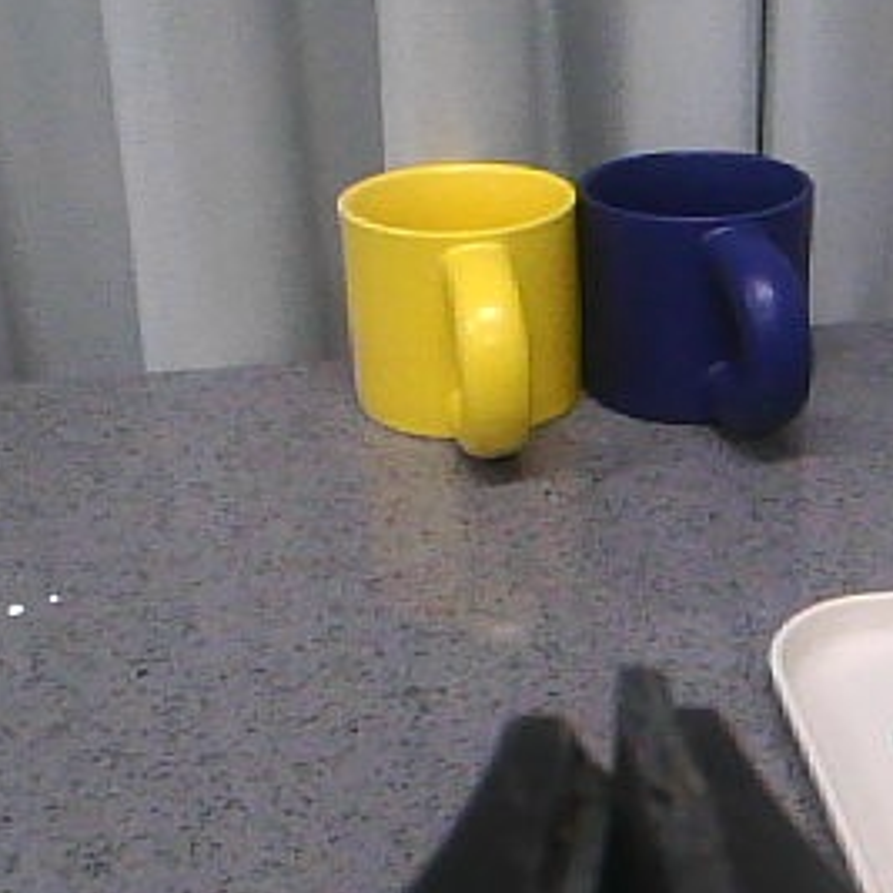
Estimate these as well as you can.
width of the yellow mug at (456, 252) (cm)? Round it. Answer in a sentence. In reality, the yellow mug at (456, 252) is 8 centimetres wide.
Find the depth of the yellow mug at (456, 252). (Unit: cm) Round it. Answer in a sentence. Looking through the camera, the yellow mug at (456, 252) is about 57 centimetres away.
